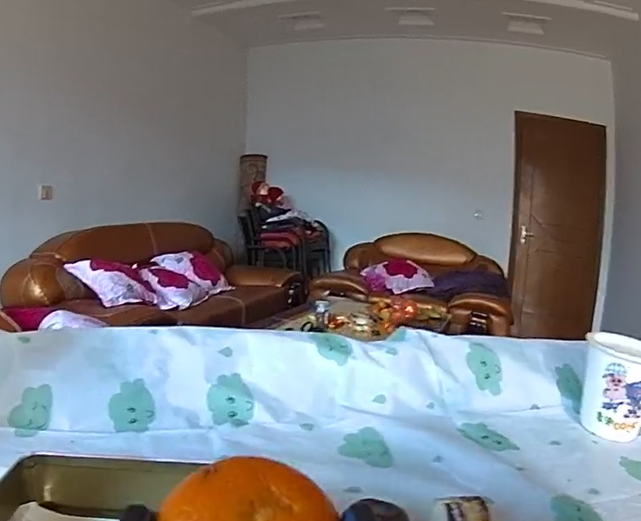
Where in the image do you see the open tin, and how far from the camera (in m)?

(66, 478), 0.26 m

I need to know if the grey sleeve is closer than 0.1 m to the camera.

not in this picture

